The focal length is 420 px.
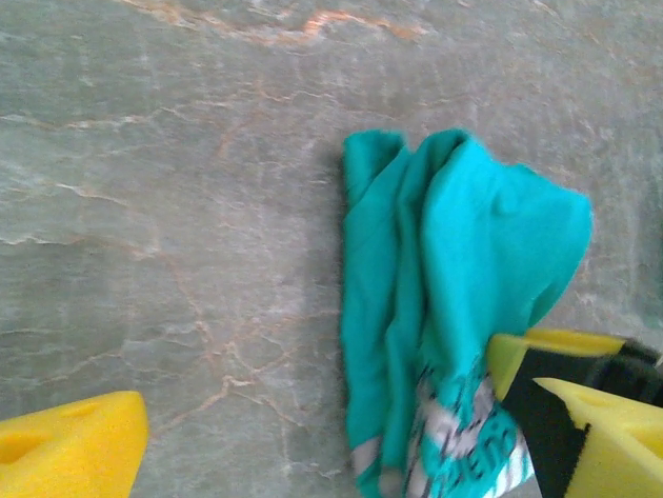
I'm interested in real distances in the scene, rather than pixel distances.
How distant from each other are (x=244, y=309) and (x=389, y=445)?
9.5 centimetres

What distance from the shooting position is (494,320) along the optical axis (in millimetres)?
241

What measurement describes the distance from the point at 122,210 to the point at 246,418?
10.5 cm

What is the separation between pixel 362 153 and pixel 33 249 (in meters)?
0.15

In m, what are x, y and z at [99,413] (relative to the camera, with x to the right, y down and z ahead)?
(-0.044, 0.031, 0.078)

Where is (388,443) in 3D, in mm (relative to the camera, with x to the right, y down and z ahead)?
(27, 93, 197)

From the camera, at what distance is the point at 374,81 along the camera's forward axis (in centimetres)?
23.3

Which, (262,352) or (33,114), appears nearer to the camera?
(33,114)

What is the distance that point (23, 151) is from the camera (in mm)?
145

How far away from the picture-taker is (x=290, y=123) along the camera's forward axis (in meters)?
0.20

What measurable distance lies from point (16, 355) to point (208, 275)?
0.07 meters

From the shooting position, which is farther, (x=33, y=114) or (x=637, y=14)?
(x=637, y=14)

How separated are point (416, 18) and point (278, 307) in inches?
7.67

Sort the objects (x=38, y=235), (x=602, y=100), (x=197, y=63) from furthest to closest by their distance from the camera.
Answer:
1. (x=602, y=100)
2. (x=197, y=63)
3. (x=38, y=235)

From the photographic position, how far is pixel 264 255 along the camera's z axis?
0.19 metres

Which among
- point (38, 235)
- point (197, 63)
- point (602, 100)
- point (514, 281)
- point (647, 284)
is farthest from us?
point (647, 284)

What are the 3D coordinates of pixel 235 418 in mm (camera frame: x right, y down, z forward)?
(-43, 75, 183)

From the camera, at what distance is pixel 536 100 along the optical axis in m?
0.32

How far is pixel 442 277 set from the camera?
19.2cm

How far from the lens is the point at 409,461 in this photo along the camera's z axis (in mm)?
184

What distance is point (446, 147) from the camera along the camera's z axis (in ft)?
0.67

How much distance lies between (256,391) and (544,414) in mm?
133
